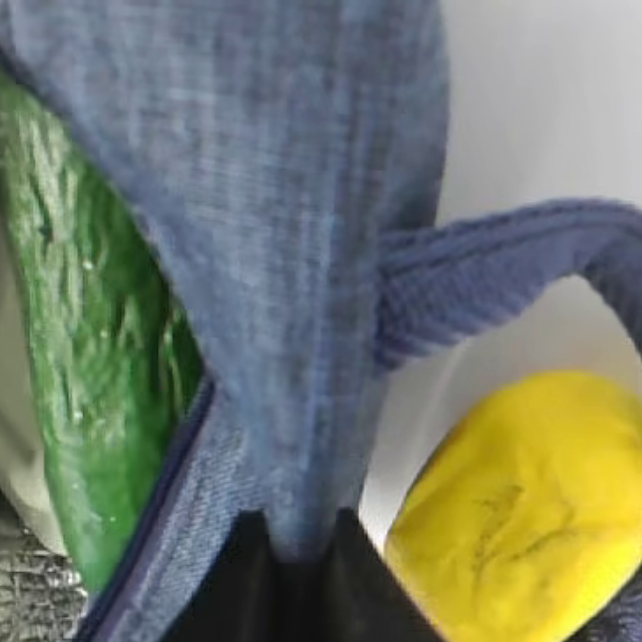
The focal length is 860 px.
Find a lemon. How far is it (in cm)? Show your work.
Location: (526, 523)
Edges: (453, 432), (614, 593)
Span in the image = sqrt((614 - 453)**2 + (593 - 432)**2) = 228 px
Physical span ~ 4.2 cm
Depth = focal length * physical span / span in the image = 860 * 4.2 / 228 = 15.8 cm
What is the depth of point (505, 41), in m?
0.189
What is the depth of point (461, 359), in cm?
21.0
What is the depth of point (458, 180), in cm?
20.2
